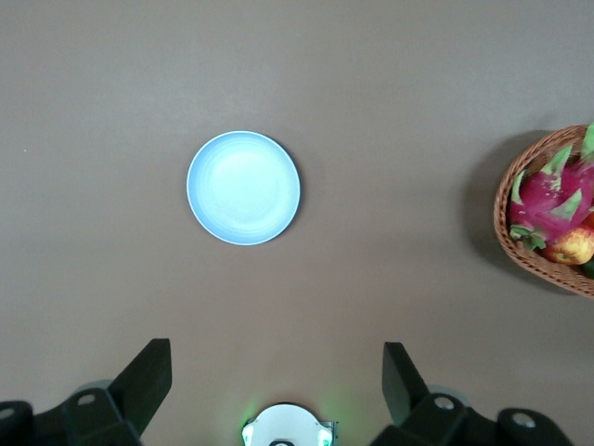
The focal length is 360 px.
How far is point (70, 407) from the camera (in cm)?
10.1
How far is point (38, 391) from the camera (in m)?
0.78
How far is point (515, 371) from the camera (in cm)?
69.7
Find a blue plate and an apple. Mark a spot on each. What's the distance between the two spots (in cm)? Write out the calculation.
Blue plate: pixel (242, 188), depth ≈ 64.0 cm
Apple: pixel (572, 246), depth ≈ 55.2 cm
Difference across the image ≈ 53.2 cm
Depth difference = 64.0 - 55.2 = 8.8 cm
Distance = √(difference across the image² + depth difference²) = √(53.2² + 8.8²) = 53.9 cm
